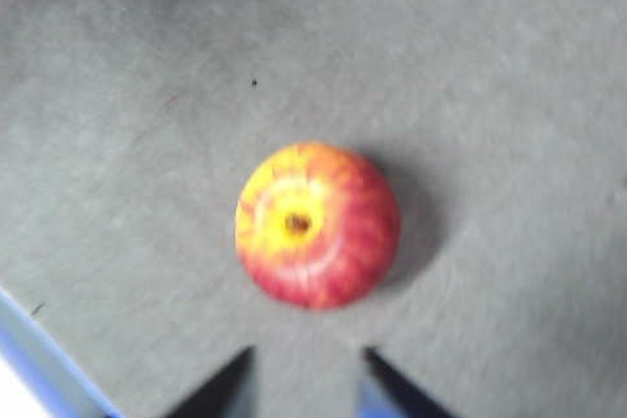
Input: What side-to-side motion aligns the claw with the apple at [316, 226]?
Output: right by 0.3cm
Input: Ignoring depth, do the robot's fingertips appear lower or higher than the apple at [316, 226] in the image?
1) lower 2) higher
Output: 1) lower
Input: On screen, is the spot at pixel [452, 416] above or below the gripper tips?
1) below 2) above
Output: 1) below
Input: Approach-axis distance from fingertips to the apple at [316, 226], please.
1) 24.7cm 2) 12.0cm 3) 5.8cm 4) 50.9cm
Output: 2) 12.0cm
